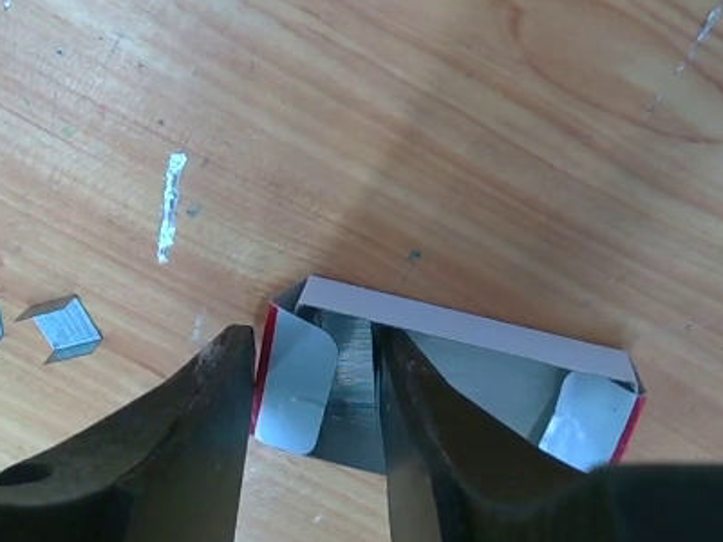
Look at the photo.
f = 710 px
the open red-and-white box near <496, 340> depth (from camera) ... 0.142 m
the staple strip near <355, 382> range from camera ... 0.147 m
distance from the open red-and-white box near <496, 340> to the spot at <116, 360> ... 0.089 m
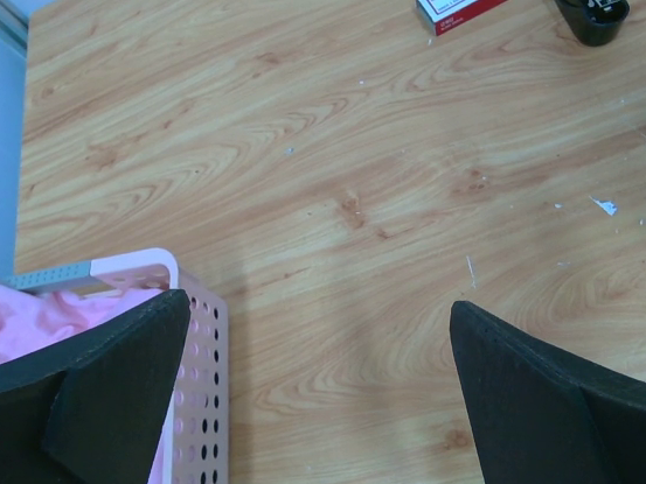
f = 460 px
the spot at <410, 30> depth (from camera) ... 0.388 m
the pink perforated plastic basket near <205, 408> range from camera ... 0.278 m
distance from the spot at <81, 407> to the pink perforated plastic basket near <205, 408> ... 0.207 m
